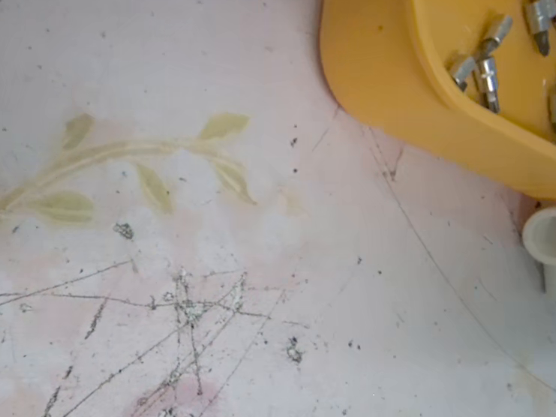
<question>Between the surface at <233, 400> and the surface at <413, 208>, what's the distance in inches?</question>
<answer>Somewhere around 6.0 inches.</answer>
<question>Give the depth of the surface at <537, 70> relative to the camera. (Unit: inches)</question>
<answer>I'd say 16.2 inches.</answer>
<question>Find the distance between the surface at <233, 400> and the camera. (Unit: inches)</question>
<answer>9.6 inches, roughly.</answer>
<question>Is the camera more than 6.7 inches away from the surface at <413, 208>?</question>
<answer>Yes</answer>
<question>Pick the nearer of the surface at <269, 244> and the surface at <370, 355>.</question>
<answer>That's the surface at <269, 244>.</answer>
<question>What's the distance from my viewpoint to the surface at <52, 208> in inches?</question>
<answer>About 7.6 inches from the camera.</answer>
